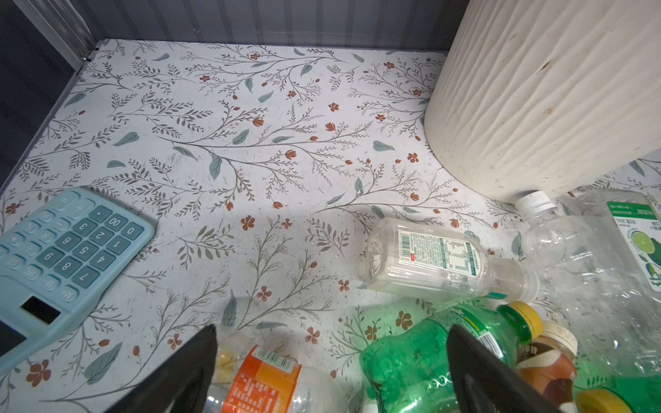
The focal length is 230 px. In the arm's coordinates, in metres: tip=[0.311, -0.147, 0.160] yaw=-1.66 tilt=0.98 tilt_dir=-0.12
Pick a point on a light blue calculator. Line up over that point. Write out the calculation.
Light blue calculator: at (67, 250)
Going straight down, the gripper lands at: (320, 344)
Gap right in the image ≈ -0.247 m
Gap up in the image ≈ 0.076 m
Image right, in the arm's axes = (cos(yaw), sin(yaw)) = (cos(-1.66), sin(-1.66)) = (-0.089, -0.996)
Image up, in the arm's axes = (-sin(yaw), cos(yaw)) = (0.996, -0.089)
Move = gap right × image right + gap up × image up = -0.247 × (-0.089, -0.996) + 0.076 × (0.996, -0.089) = (0.098, 0.239) m
Goal = tip + move = (0.311, -0.147) + (0.098, 0.239) = (0.409, 0.092) m
Length of the move = √(0.098² + 0.239²) = 0.258 m
Already lined up (within 0.02 m)? 0.258 ≥ 0.02, so no
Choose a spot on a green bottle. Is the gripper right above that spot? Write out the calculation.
Green bottle: at (405, 366)
Going straight down, the gripper lands at: (320, 344)
Gap right in the image ≈ 0.062 m
Gap up in the image ≈ -0.015 m
Image right, in the arm's axes = (cos(yaw), sin(yaw)) = (cos(-1.66), sin(-1.66)) = (-0.089, -0.996)
Image up, in the arm's axes = (-sin(yaw), cos(yaw)) = (0.996, -0.089)
Move = gap right × image right + gap up × image up = 0.062 × (-0.089, -0.996) + (-0.015) × (0.996, -0.089) = (-0.020, -0.060) m
Goal = tip + move = (0.311, -0.147) + (-0.020, -0.060) = (0.291, -0.207) m
Length of the move = √((-0.020)² + (-0.060)²) = 0.063 m
Lined up (within 0.02 m)? 0.063 ≥ 0.02, so no
